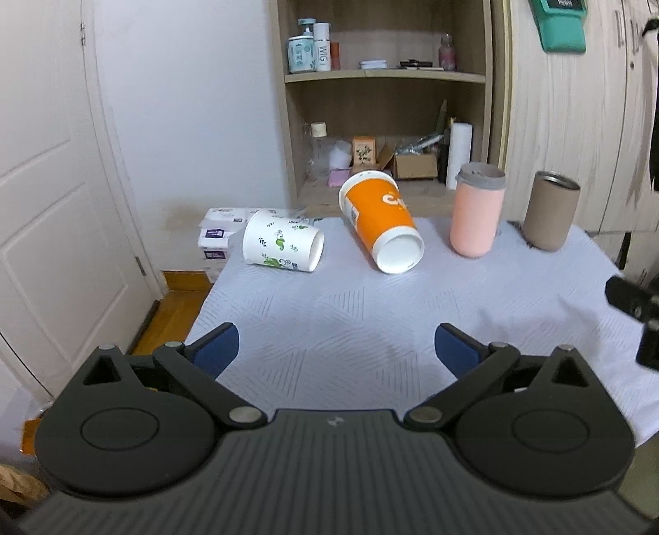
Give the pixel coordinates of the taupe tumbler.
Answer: 551,211
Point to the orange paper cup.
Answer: 380,219
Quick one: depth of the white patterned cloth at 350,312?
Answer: About 12.4 inches from the camera.
